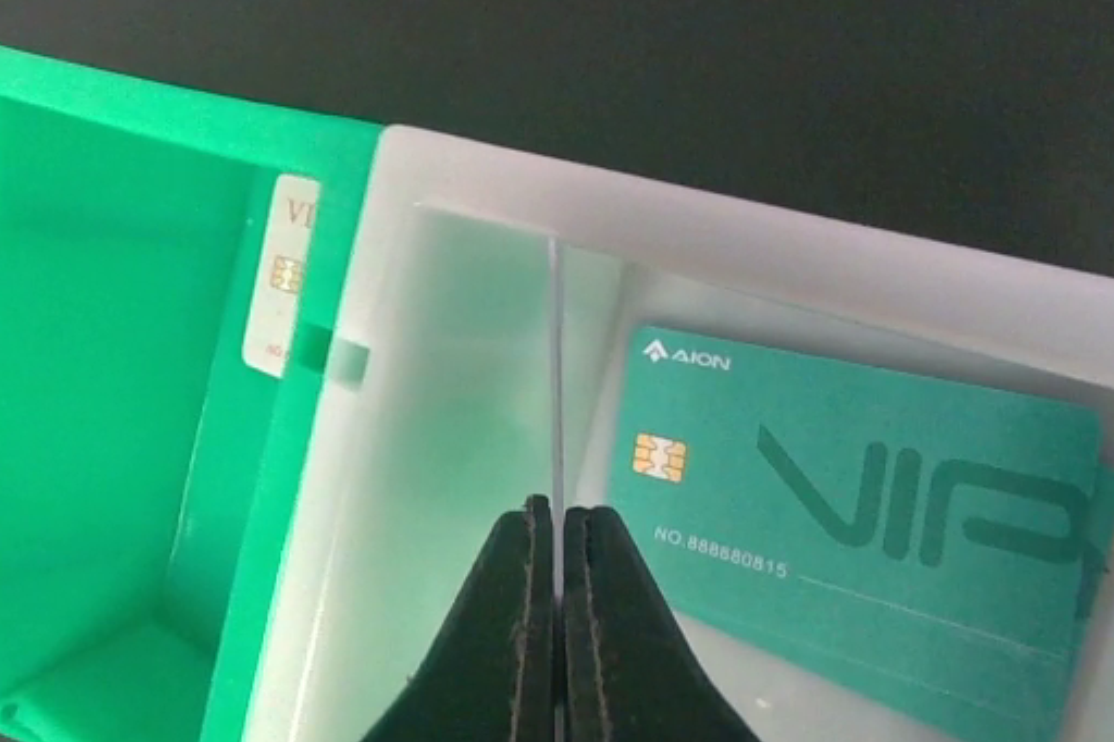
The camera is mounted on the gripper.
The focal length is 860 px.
The real-world width of the teal credit card is close to 2 inches.
